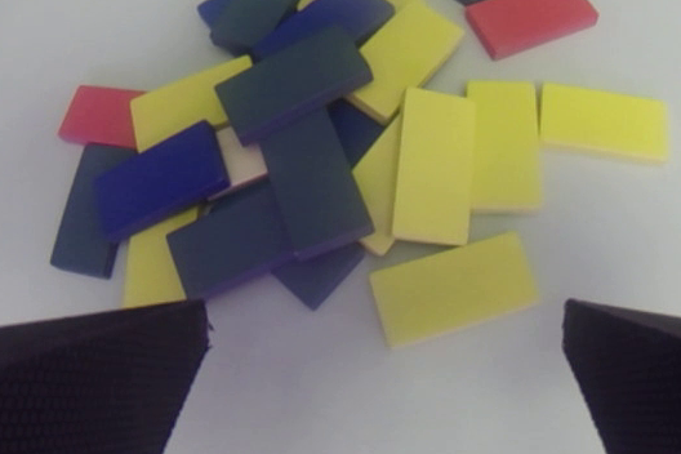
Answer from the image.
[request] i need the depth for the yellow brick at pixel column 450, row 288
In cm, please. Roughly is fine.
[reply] about 15cm
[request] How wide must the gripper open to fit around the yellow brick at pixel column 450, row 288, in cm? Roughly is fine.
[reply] about 2cm
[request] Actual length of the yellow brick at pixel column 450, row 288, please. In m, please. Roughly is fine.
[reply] about 0.04m
